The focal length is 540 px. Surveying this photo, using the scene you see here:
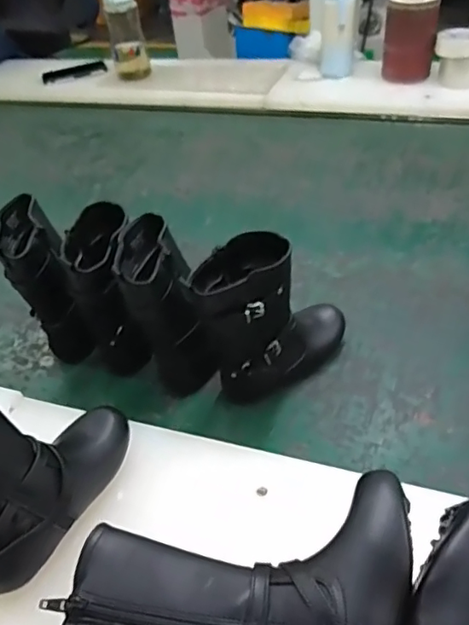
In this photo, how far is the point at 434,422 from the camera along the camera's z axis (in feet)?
1.793

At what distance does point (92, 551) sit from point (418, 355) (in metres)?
0.423

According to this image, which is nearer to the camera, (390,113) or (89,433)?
(89,433)

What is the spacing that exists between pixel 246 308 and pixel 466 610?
29.0 centimetres

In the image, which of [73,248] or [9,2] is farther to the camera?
[9,2]

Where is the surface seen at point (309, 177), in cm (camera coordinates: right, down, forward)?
(13.7, -24.4, 97.5)

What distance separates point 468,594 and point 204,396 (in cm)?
37.0

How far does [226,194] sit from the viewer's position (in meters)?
0.955

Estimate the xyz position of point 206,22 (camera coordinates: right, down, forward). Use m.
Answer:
(-0.084, -0.881, 1.652)

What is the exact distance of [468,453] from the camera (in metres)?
0.517

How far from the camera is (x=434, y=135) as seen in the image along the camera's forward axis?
1.038 m

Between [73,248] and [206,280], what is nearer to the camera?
[206,280]

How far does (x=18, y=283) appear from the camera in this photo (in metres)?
0.567

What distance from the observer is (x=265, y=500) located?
1.487ft

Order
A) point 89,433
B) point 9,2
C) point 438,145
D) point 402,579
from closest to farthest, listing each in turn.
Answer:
point 402,579 → point 89,433 → point 438,145 → point 9,2

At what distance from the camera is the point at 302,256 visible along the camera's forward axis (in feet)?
2.614

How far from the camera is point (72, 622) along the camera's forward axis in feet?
1.030

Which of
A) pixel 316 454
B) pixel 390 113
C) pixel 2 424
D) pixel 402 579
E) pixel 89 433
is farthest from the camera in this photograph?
pixel 390 113

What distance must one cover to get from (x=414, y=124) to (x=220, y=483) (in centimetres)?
90.3

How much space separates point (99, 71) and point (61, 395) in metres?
1.056

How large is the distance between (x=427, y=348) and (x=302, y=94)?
2.521 ft

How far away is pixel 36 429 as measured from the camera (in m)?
0.579

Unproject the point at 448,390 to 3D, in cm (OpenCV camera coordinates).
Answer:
(23.2, 8.4, 57.4)
